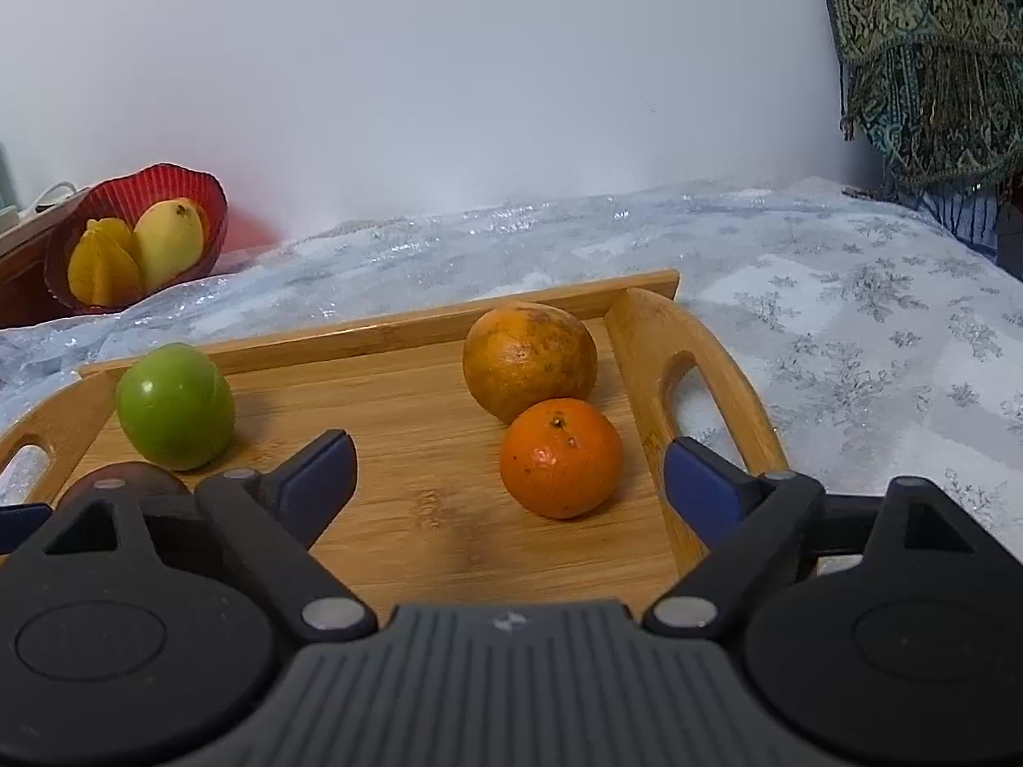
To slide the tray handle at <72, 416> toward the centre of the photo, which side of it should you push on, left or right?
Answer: left
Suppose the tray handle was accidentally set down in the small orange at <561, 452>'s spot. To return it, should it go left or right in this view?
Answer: left
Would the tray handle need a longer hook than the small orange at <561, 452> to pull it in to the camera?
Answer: yes
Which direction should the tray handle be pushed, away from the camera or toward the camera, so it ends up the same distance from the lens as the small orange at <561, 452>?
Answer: toward the camera
